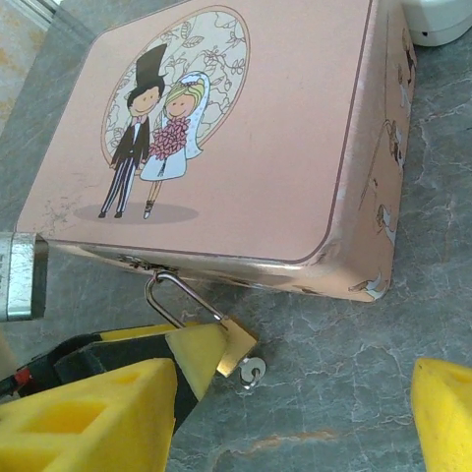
If the image gets a direction arrow showing which way the grey block at pixel <19, 275> must move to reach the gripper, does it point left or right? -> right
Would nudging the grey block at pixel <19, 275> a little to the left in the camera's view make the gap between the grey block at pixel <19, 275> and the gripper smaller or larger? -> larger
